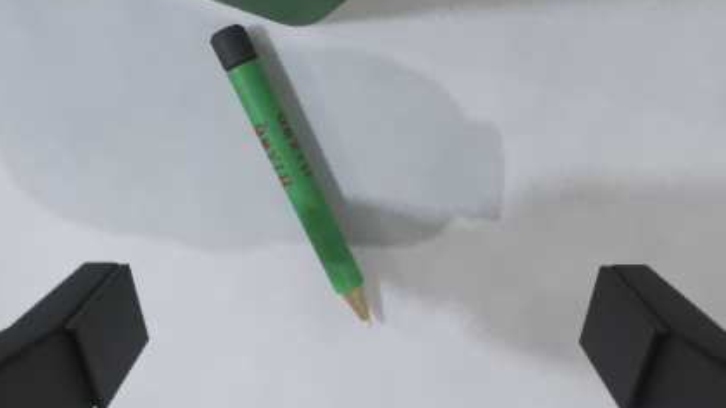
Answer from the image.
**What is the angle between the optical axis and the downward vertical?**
17°

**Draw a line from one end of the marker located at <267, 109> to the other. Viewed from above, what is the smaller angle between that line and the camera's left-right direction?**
66°

